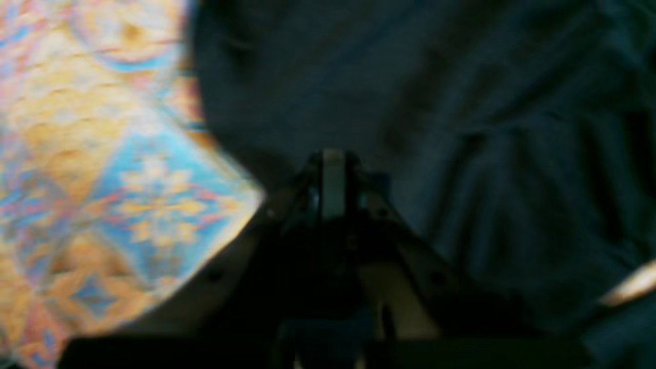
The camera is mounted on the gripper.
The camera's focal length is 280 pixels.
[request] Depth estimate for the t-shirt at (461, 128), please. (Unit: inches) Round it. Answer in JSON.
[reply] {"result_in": 6}
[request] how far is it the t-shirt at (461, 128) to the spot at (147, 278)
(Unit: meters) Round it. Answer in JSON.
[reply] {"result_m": 0.22}
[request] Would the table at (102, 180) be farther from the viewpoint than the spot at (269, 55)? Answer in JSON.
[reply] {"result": true}
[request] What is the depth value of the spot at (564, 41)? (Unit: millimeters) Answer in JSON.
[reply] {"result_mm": 128}
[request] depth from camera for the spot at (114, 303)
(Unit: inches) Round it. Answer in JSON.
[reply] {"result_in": 8}
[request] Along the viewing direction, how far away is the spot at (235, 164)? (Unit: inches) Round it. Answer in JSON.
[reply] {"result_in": 7}
